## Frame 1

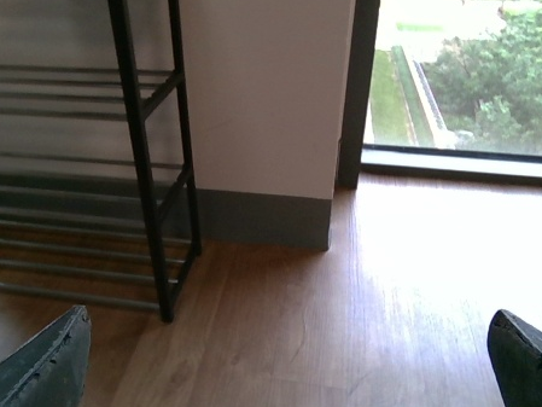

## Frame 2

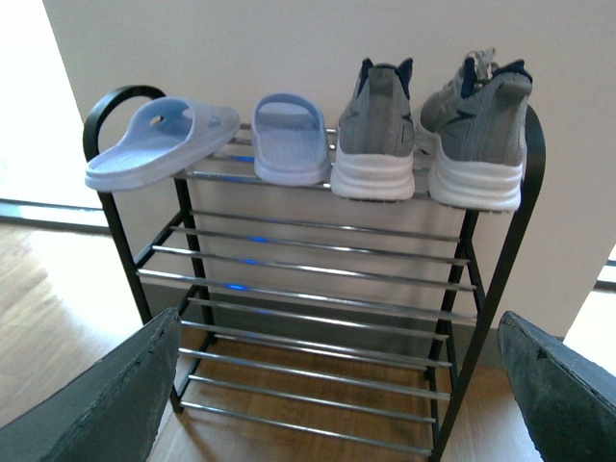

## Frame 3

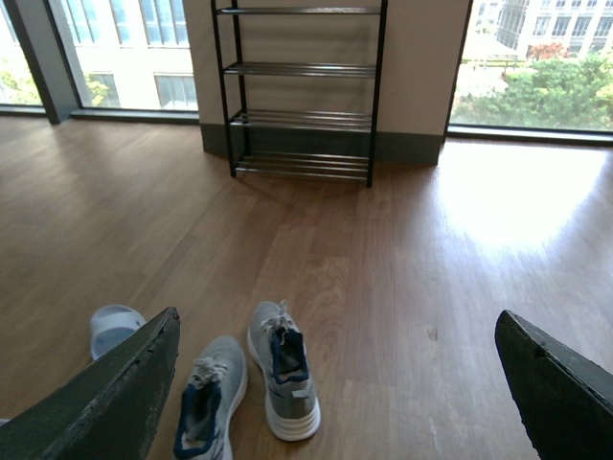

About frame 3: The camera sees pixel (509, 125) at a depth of 173.7 centimeters.
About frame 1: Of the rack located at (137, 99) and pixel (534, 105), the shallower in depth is the rack located at (137, 99).
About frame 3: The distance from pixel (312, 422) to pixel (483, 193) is 102.9 centimeters.
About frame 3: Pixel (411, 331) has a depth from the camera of 76.3 centimeters.
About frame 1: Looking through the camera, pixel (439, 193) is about 115.5 centimeters away.
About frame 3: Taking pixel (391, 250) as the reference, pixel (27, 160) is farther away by 46.6 centimeters.
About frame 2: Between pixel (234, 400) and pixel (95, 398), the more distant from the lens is pixel (234, 400).
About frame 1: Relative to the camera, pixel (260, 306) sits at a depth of 81.7 centimeters.
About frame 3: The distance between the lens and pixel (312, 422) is 57.6 centimeters.
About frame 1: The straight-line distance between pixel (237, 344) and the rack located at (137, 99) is 40.0 centimeters.
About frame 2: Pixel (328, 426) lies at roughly 68.7 centimeters from the camera.
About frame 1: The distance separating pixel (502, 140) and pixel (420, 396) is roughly 75.1 centimeters.
